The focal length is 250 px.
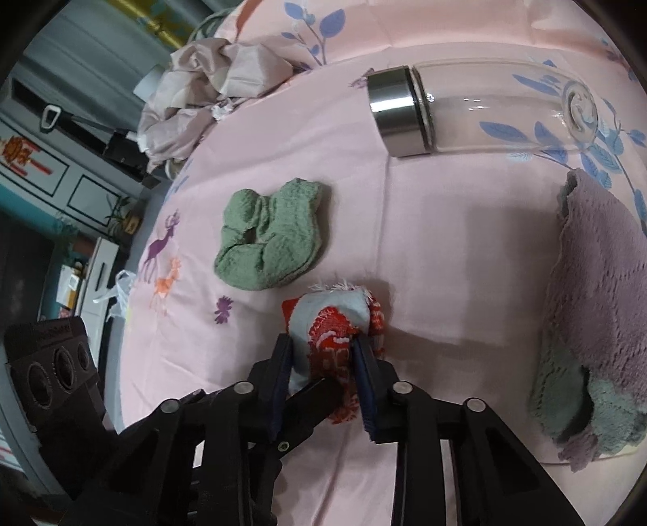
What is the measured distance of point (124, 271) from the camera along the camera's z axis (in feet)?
2.030

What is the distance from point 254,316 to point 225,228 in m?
0.082

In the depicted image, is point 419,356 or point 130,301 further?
point 130,301

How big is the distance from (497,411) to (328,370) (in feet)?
0.288

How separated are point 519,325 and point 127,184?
8.278 ft

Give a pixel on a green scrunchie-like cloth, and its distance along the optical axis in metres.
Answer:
(271, 238), 0.178 metres

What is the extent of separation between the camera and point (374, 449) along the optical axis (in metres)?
0.108

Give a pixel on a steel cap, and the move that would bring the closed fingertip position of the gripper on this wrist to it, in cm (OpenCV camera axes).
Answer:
[400, 112], offset (4.5, -13.2, -1.2)

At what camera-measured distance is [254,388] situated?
0.254 ft

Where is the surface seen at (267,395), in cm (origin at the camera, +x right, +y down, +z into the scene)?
(-1.8, 3.9, 7.5)

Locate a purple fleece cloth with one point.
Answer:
[598,291]

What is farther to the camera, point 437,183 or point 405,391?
point 437,183

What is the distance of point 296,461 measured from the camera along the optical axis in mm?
124

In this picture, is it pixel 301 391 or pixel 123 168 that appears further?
pixel 123 168

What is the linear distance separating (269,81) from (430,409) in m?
0.434

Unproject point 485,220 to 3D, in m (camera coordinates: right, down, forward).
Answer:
(0.095, -0.033, 0.119)

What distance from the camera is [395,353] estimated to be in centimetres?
12.2

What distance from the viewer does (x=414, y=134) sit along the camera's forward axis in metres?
0.126

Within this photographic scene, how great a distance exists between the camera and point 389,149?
147 millimetres

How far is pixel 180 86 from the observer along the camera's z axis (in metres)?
0.288
